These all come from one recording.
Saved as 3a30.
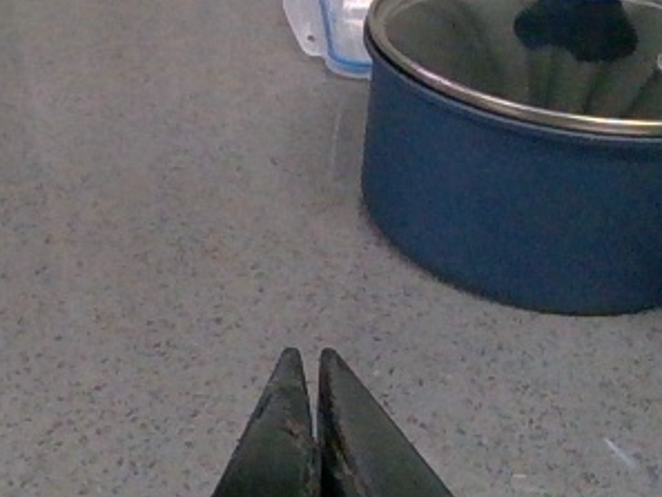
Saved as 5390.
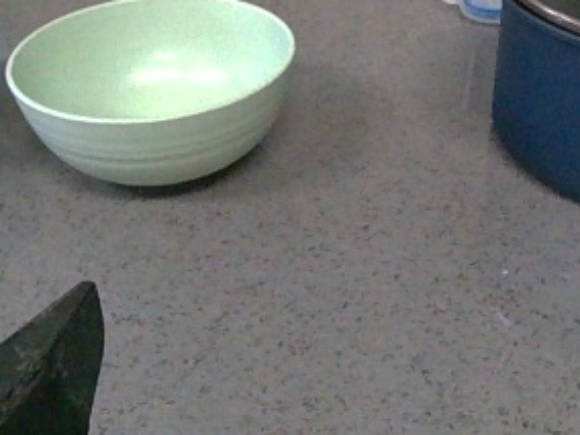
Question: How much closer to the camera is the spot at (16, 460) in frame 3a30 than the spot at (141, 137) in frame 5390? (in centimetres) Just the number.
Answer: 6.5

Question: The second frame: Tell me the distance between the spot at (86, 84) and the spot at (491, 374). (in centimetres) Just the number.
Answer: 25.8

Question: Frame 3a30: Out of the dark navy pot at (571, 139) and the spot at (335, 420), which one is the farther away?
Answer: dark navy pot at (571, 139)

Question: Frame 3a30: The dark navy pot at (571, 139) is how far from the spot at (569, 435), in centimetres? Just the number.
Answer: 10.1

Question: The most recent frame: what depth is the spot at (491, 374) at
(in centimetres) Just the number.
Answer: 29.6

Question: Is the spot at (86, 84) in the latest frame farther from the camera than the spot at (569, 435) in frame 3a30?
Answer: yes

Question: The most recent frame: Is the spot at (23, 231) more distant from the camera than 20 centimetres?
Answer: yes

